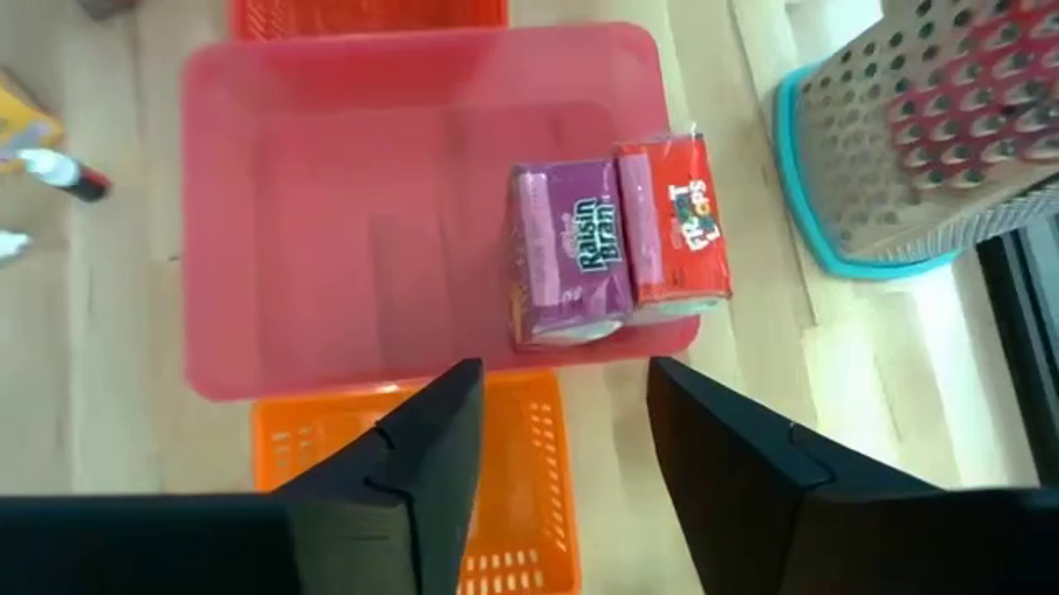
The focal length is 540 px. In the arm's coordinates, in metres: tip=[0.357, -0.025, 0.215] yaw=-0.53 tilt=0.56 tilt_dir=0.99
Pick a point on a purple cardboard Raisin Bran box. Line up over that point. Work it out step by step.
Purple cardboard Raisin Bran box: at (571, 288)
Going straight down, the gripper lands at: (535, 396)
Offset right in the picture ≈ 0.010 m
Offset up in the picture ≈ 0.041 m
Picture right, in the arm's axes = (cos(yaw), sin(yaw)) = (cos(-0.53), sin(-0.53)) = (0.863, -0.506)
Picture up, in the arm's axes = (-sin(yaw), cos(yaw)) = (0.506, 0.863)
Move = offset right * picture right + offset up * picture up = 0.010 * (0.863, -0.506) + 0.041 * (0.506, 0.863) = (0.029, 0.030) m
Goal = tip + move = (0.357, -0.025) + (0.029, 0.030) = (0.386, 0.005) m
Distance to move = sqrt(0.029^2 + 0.030^2) = 0.042 m
Already lined up (within 0.02 m)? 0.042 >= 0.02, so no
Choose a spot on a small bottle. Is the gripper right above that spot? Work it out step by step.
Small bottle: at (53, 167)
Going straight down, the gripper lands at: (535, 396)
Offset right in the picture ≈ -0.263 m
Offset up in the picture ≈ 0.121 m
Picture right, in the arm's axes = (cos(yaw), sin(yaw)) = (cos(-0.53), sin(-0.53)) = (0.863, -0.506)
Picture up, in the arm's axes = (-sin(yaw), cos(yaw)) = (0.506, 0.863)
Move = offset right * picture right + offset up * picture up = -0.263 * (0.863, -0.506) + 0.121 * (0.506, 0.863) = (-0.166, 0.238) m
Goal = tip + move = (0.357, -0.025) + (-0.166, 0.238) = (0.191, 0.213) m
Distance to move = sqrt((-0.166)^2 + 0.238^2) = 0.290 m
Lined up (within 0.02 m)? 0.290 >= 0.02, so no
